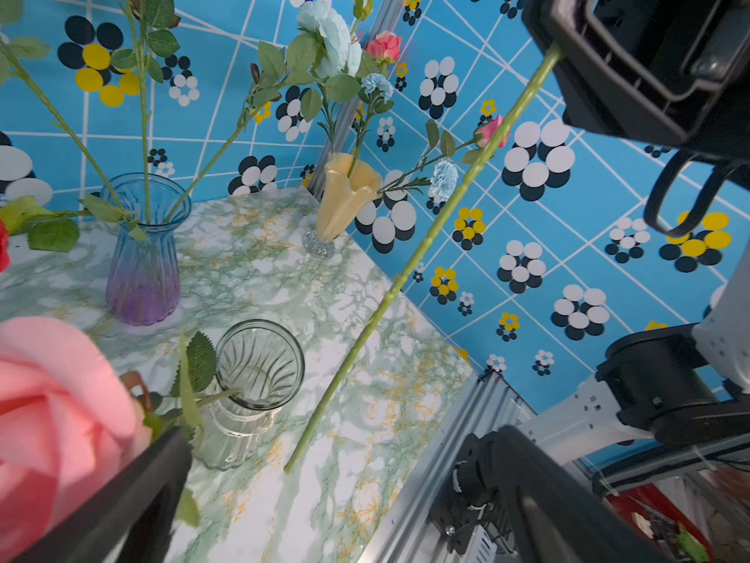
L/R of the stem located at (x=553, y=55) w.r.t. gripper: Right.
the stem located at (x=553, y=55) approach-axis distance ahead of gripper: 3.1 inches.
